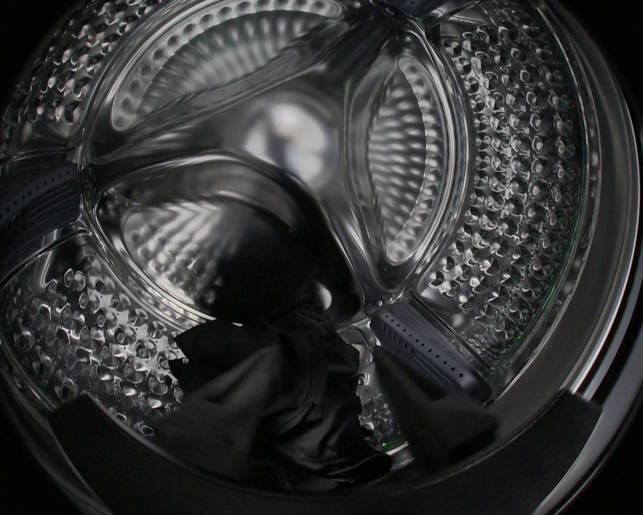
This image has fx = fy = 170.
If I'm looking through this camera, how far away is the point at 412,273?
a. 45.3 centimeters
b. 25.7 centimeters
b
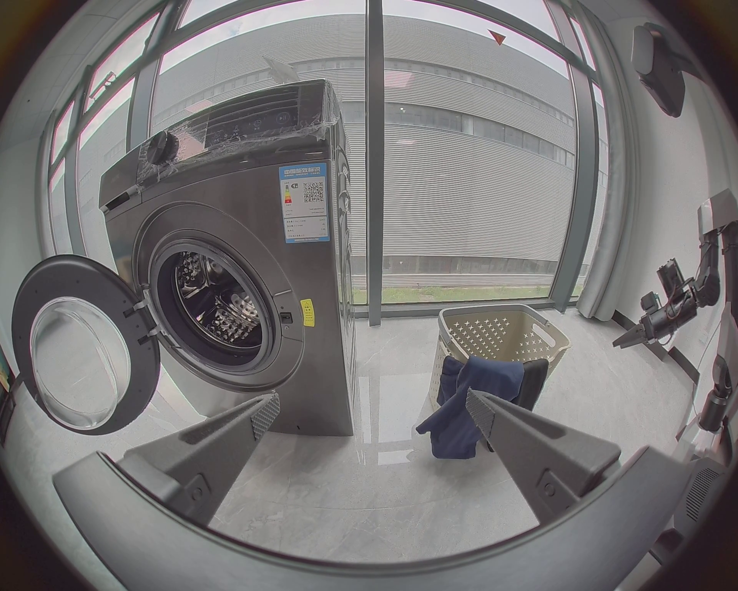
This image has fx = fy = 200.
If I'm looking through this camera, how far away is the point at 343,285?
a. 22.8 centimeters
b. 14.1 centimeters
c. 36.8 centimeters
c
